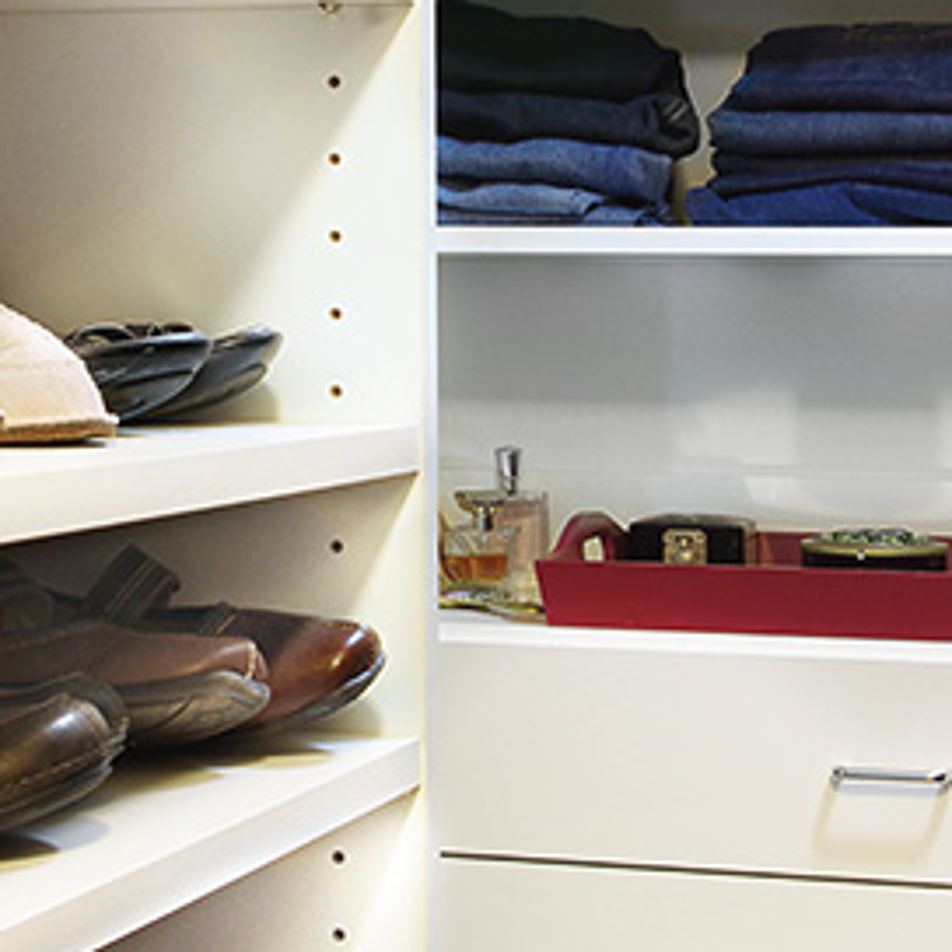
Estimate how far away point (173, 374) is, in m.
1.494
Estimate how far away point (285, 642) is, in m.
1.566
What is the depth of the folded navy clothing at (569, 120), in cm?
215.2
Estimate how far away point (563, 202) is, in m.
2.129
